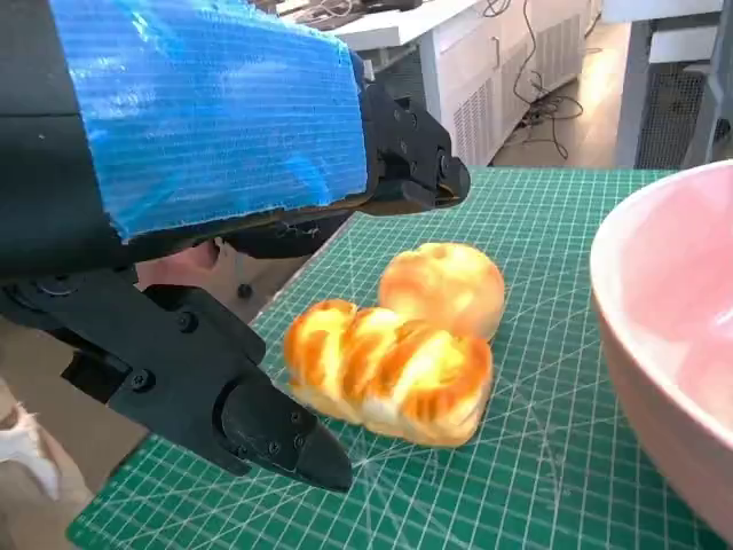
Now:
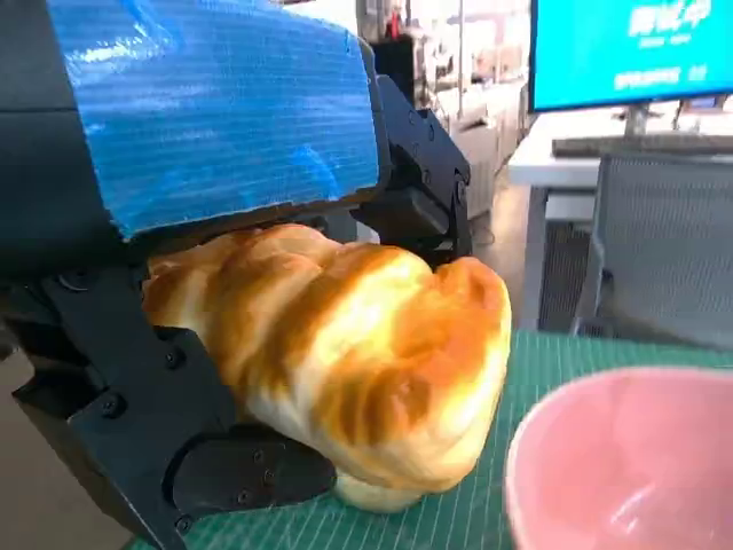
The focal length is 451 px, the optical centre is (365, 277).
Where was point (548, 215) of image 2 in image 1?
[651, 60]
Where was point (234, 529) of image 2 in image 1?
hidden
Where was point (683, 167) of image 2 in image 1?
out of view
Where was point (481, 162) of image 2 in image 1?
[567, 19]
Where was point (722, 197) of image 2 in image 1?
out of view
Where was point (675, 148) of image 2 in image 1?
out of view
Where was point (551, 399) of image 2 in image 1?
[648, 188]
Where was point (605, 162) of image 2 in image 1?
out of view
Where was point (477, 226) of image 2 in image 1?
[560, 97]
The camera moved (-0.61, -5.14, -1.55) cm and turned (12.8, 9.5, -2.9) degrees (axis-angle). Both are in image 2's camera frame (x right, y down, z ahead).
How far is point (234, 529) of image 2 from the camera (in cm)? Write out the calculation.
Match in image 1: hidden, so can't triangulate
Estimated depth ≈ 27.8 cm
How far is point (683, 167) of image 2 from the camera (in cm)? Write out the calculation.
Match in image 1: out of view, so can't triangulate
Estimated depth ≈ 81.5 cm
